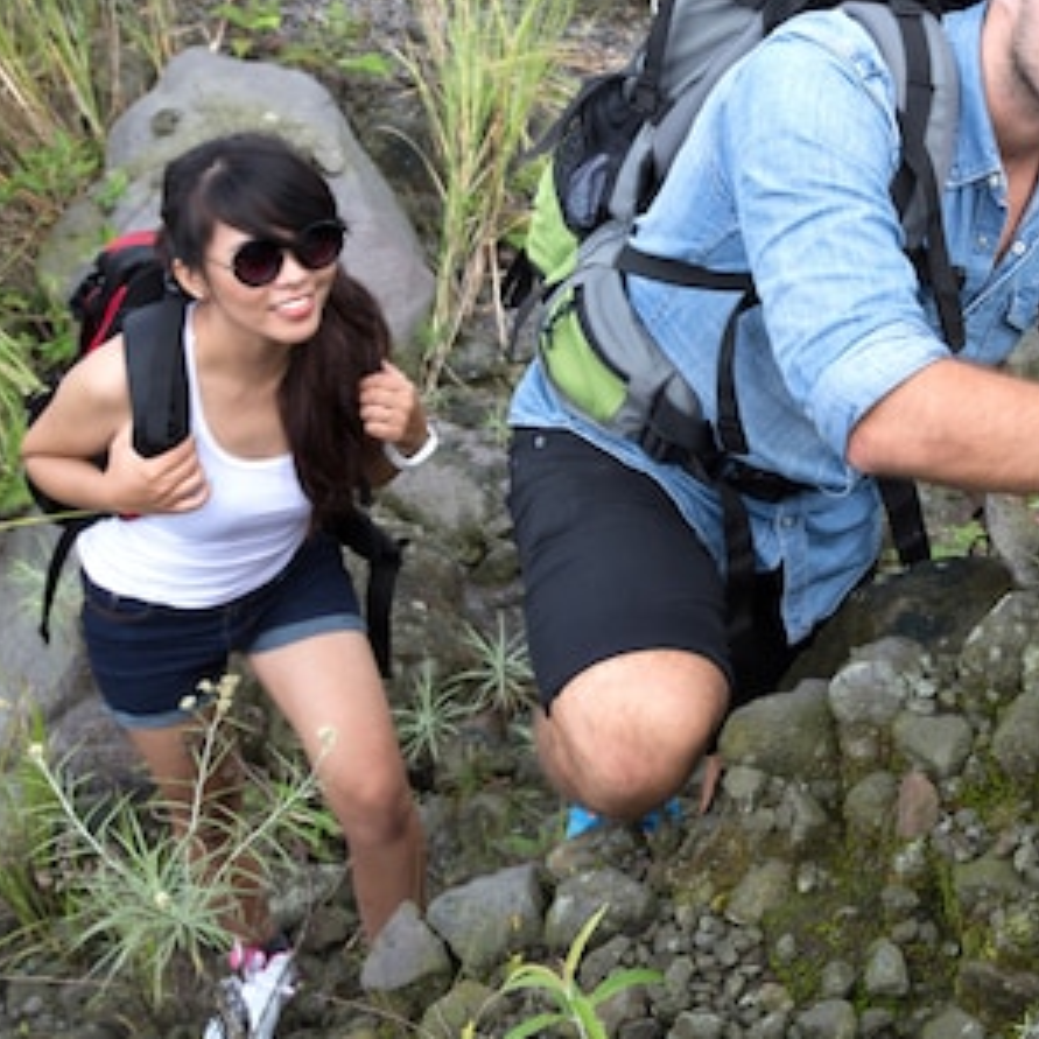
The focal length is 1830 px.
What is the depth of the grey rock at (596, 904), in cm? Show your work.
Endpoints: (545, 916), (654, 894)
Real size ≈ 18.6 cm
Size in pixels = √((654 − 545)² + (916 − 894)²) = 111 px
Depth = focal length × real size / size in pixels = 1830 × 18.6 / 111 = 306.6 cm
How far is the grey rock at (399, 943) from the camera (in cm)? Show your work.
Endpoints: (361, 962), (451, 962)
Real size ≈ 15.2 cm
Size in pixels = 451 − 361 = 90 px
Depth = focal length × real size / size in pixels = 1830 × 15.2 / 90 = 309.1 cm
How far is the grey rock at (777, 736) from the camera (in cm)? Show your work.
Endpoints: (719, 738), (836, 738)
Real size ≈ 20.7 cm
Size in pixels = 836 − 719 = 117 px
Depth = focal length × real size / size in pixels = 1830 × 20.7 / 117 = 323.8 cm
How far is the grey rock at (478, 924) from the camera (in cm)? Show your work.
Endpoints: (437, 936), (536, 870)
Real size ≈ 20.0 cm
Size in pixels = √((536 − 437)² + (936 − 870)²) = 119 px
Depth = focal length × real size / size in pixels = 1830 × 20.0 / 119 = 307.6 cm
